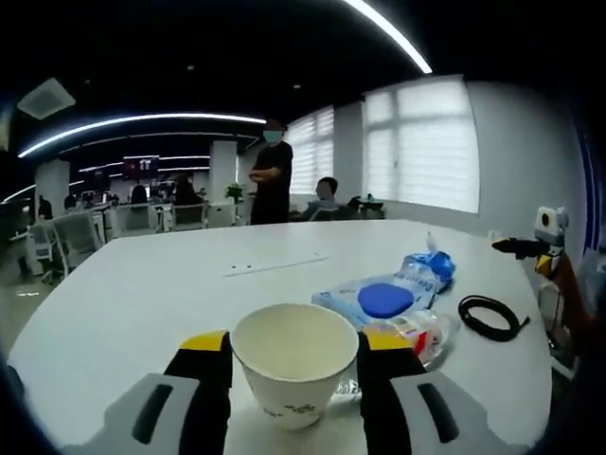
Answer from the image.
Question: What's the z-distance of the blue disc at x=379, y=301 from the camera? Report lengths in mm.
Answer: 271 mm.

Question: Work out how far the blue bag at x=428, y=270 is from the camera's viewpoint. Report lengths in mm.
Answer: 339 mm.

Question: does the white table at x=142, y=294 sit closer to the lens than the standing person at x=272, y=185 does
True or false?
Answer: True.

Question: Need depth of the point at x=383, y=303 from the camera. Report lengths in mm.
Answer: 266 mm.

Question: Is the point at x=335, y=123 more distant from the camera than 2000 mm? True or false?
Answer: True.

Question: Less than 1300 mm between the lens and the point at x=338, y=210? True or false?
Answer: False.

